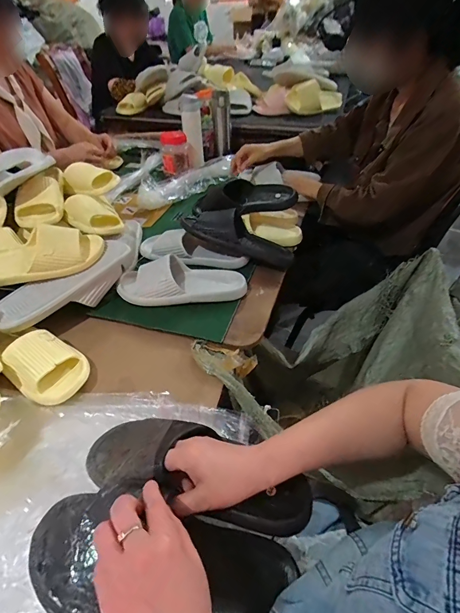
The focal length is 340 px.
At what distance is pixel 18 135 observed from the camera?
1171mm

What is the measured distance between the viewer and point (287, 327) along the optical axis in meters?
1.568

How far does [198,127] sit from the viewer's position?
3.809ft

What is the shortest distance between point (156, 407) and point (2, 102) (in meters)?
1.220

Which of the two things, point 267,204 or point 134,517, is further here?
point 267,204

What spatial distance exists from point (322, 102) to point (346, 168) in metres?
0.393

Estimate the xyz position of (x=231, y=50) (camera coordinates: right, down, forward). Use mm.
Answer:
(11, -1778, 2360)

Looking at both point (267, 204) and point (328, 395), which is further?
point (328, 395)

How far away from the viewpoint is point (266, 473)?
0.360 meters

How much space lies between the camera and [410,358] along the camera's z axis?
731 millimetres

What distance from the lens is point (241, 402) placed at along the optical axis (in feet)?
1.852

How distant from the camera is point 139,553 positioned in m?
0.274

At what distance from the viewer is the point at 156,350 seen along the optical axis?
609 millimetres

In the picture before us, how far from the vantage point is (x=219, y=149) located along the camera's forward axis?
4.332 feet

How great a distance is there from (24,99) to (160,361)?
1.168 metres

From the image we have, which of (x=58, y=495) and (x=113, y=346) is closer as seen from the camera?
(x=58, y=495)

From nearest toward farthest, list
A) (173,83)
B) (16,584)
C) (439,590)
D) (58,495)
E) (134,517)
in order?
(439,590) → (134,517) → (16,584) → (58,495) → (173,83)

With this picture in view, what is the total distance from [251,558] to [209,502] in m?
0.093

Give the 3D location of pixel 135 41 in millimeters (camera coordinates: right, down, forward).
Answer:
(-476, -1338, 1720)

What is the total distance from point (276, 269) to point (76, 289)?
0.420 meters

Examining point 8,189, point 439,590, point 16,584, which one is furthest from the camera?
point 8,189

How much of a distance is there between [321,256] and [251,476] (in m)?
0.818

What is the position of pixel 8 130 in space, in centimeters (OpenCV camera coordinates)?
(-74.4, -59.1, 114.2)
